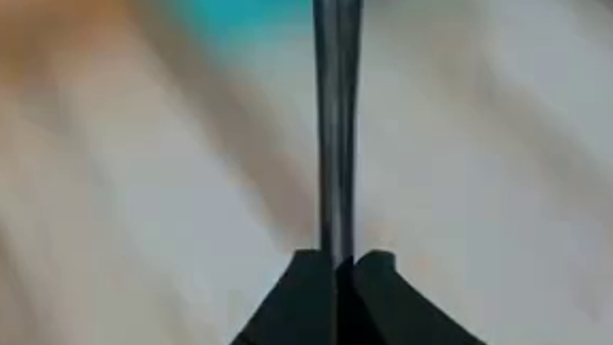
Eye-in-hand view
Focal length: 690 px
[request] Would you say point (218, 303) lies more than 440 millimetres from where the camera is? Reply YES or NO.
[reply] NO
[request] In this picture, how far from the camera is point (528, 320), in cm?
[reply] 26.2 centimetres
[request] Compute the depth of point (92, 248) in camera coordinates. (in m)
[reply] 0.275 metres
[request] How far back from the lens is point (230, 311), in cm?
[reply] 26.1 centimetres
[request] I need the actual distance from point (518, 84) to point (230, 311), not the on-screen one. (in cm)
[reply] 17.4 centimetres
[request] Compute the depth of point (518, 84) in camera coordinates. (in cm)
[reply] 33.0 centimetres
